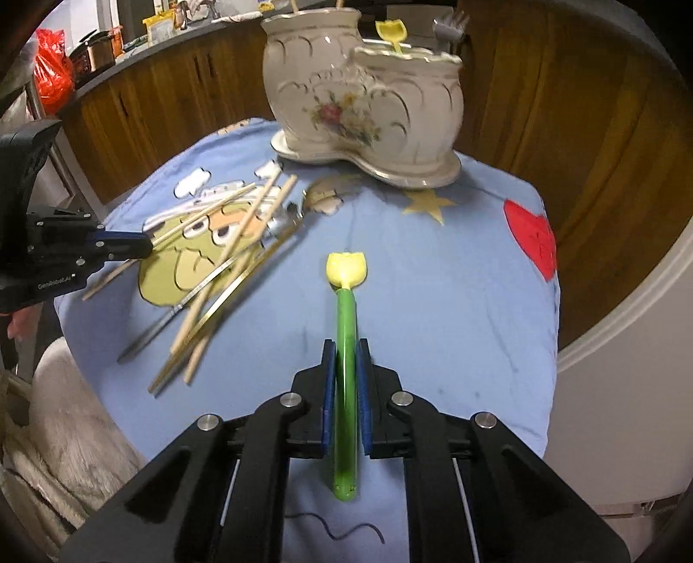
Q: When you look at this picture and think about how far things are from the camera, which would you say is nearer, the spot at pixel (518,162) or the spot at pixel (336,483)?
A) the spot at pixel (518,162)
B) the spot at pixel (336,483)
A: B
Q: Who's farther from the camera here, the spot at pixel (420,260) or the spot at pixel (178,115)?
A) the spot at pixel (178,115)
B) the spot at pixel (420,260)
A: A
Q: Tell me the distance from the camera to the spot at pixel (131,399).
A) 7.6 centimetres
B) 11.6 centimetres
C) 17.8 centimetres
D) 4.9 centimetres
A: B
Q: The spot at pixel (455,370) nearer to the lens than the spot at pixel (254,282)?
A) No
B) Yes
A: B
